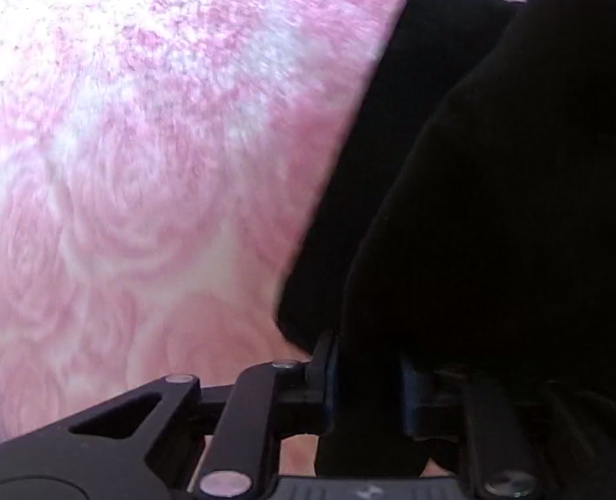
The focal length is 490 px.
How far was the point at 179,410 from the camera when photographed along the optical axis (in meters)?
0.09

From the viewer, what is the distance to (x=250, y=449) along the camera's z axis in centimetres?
7.3

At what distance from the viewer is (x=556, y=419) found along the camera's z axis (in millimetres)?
79

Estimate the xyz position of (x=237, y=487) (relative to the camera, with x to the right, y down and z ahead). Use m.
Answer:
(-0.011, 0.034, 0.064)

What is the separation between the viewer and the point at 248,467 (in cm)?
6.8

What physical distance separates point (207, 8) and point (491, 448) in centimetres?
24.1

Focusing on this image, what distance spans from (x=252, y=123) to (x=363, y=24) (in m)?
0.07

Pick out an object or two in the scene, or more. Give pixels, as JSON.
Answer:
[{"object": "pink rose-patterned bedspread", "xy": [118, 137]}, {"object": "black garment", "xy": [607, 202]}]

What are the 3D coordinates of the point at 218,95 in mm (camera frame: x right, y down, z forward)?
(-46, -75, 229)

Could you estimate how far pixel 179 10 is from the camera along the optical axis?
0.24m

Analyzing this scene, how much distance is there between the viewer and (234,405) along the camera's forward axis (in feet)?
0.29

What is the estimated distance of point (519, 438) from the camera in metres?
0.07

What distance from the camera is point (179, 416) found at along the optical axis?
89 millimetres
